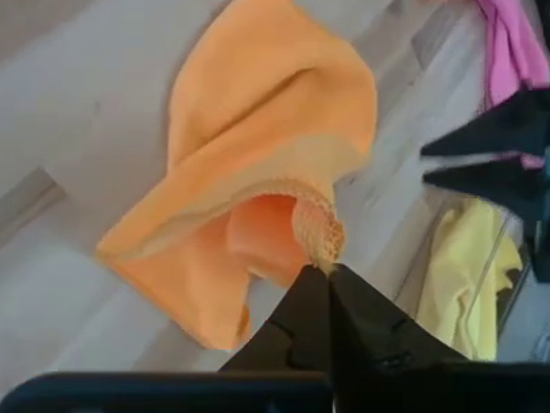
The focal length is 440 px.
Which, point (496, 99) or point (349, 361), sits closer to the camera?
point (349, 361)

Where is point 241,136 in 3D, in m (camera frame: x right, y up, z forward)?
(-0.024, 0.049, 0.311)

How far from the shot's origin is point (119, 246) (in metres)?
0.268

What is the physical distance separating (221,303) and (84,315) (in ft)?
0.290

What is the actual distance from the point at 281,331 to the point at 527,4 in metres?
0.706

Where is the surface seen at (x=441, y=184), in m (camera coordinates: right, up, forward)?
(0.118, 0.016, 0.308)

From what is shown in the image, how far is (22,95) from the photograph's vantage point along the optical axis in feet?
0.788

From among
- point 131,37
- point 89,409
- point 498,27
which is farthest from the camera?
point 498,27

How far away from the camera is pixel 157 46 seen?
0.285 m

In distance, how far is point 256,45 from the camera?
1.045 feet

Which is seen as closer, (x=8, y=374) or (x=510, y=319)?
(x=8, y=374)

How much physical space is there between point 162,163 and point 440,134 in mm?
328

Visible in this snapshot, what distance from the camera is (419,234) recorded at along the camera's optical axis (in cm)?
47.2

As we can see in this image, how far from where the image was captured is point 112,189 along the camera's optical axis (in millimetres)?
273

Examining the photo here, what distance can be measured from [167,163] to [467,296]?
0.300m

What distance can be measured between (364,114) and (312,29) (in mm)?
80

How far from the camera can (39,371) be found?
25.3 cm

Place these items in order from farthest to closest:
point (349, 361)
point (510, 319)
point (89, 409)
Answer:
1. point (510, 319)
2. point (349, 361)
3. point (89, 409)

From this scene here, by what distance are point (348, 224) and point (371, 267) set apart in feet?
0.182

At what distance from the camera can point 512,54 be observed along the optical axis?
1.842ft

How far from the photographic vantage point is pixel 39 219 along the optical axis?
0.249m

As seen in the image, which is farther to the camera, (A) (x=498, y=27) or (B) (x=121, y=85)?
(A) (x=498, y=27)

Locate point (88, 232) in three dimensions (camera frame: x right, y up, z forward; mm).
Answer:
(-114, -16, 266)
